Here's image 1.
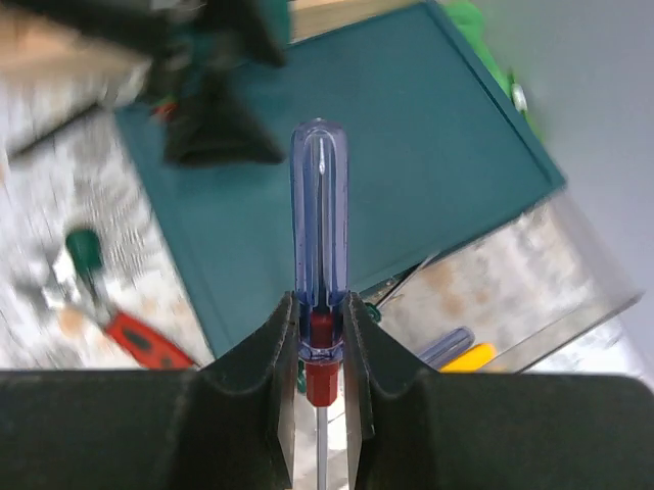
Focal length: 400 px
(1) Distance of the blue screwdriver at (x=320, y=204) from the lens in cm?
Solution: About 12.1 centimetres from the camera.
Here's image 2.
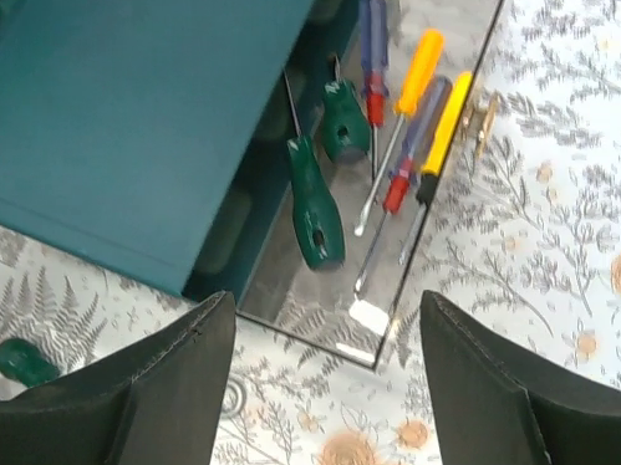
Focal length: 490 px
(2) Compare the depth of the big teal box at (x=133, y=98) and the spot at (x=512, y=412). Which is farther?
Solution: It would be the big teal box at (x=133, y=98).
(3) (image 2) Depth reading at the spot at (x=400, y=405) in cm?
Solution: Around 37.4 centimetres.
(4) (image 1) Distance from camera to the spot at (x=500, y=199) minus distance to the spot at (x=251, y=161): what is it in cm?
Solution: The spot at (x=500, y=199) sits 5.4 centimetres further back.
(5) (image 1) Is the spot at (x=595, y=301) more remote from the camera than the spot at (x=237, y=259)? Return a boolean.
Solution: True
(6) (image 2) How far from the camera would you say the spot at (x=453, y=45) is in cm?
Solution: Maybe 45.6 centimetres.
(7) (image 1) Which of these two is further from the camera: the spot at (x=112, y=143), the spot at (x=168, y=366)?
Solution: The spot at (x=112, y=143), it's more distant.
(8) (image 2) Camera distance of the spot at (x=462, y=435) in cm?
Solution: 10.0 centimetres, roughly.
